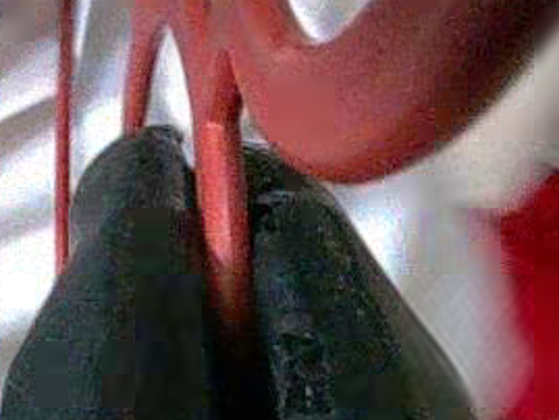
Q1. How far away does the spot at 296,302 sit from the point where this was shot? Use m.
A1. around 0.066 m

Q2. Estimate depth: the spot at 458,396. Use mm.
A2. around 68 mm

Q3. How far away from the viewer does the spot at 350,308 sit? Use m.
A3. around 0.066 m

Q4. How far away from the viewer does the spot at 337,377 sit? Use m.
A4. around 0.062 m

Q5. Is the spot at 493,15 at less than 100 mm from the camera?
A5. yep

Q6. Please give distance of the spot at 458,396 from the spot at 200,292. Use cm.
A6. around 2.1 cm

